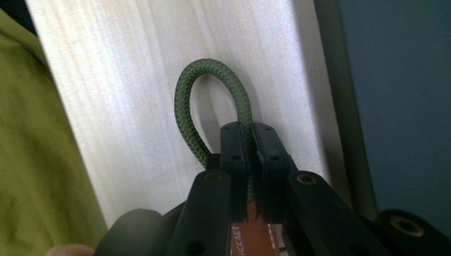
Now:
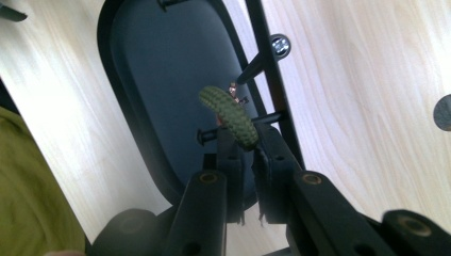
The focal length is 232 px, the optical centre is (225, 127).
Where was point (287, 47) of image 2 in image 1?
moved
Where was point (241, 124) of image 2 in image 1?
moved
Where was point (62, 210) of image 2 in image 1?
[98, 228]
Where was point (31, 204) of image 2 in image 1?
[44, 213]
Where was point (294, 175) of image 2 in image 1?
on the gripper
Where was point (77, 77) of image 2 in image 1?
out of view
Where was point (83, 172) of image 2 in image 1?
[154, 176]
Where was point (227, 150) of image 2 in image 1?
on the gripper
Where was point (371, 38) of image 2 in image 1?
out of view
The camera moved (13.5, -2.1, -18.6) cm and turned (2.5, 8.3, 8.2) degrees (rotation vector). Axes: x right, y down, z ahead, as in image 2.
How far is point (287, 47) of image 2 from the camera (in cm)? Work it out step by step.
Same point in image 1: it moved, so can't triangulate
Estimated depth ≈ 11.9 cm
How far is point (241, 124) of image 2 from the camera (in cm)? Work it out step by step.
Same point in image 1: it moved, so can't triangulate
Estimated depth ≈ 9.0 cm
